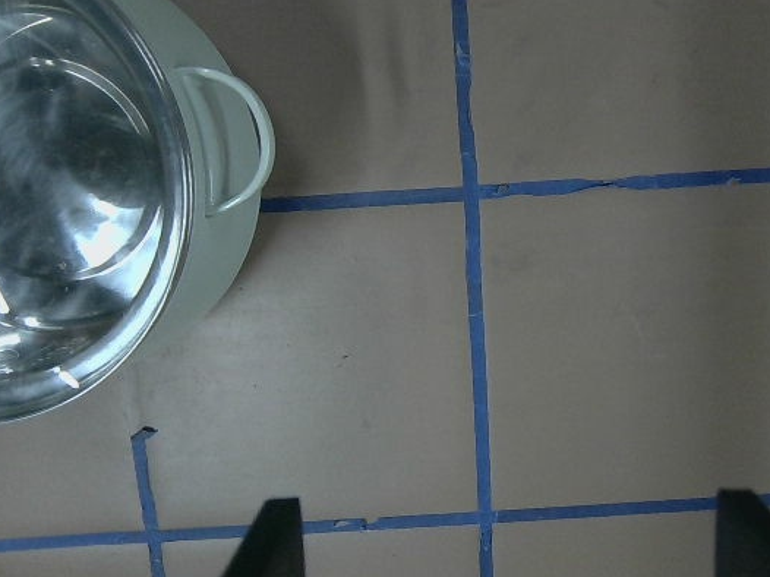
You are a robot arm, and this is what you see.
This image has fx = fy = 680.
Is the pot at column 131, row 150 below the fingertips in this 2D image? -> no
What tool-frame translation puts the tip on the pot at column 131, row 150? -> 8.1 inches left; 3.8 inches up; 10.2 inches forward
